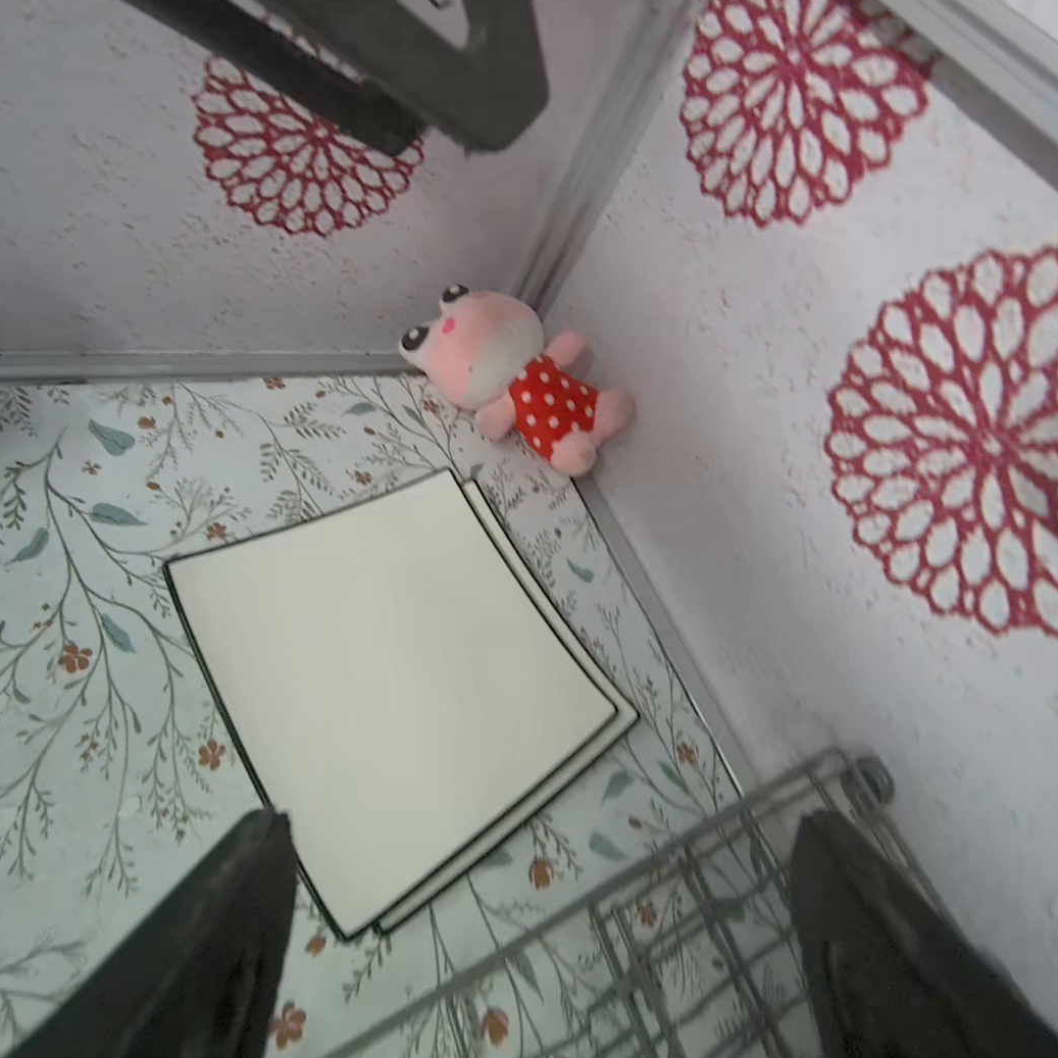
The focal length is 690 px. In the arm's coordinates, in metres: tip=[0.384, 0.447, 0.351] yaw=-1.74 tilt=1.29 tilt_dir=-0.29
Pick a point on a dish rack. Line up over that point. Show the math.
Dish rack: at (678, 1004)
Going straight down, the gripper lands: below the image
Offset right in the image ≈ 0.223 m
Offset up in the image ≈ 0.048 m
Image right, in the arm's axes = (cos(yaw), sin(yaw)) = (cos(-1.74), sin(-1.74)) = (-0.168, -0.986)
Image up, in the arm's axes = (-sin(yaw), cos(yaw)) = (0.986, -0.168)
Move = offset right × image right + offset up × image up = 0.223 × (-0.168, -0.986) + 0.048 × (0.986, -0.168) = (0.010, -0.228) m
New position = tip + move = (0.384, 0.447) + (0.010, -0.228) = (0.394, 0.219) m
Length of the move = √(0.010² + (-0.228)²) = 0.228 m
Lined up before the move (within 0.02 m)? 0.228 ≥ 0.02, so no
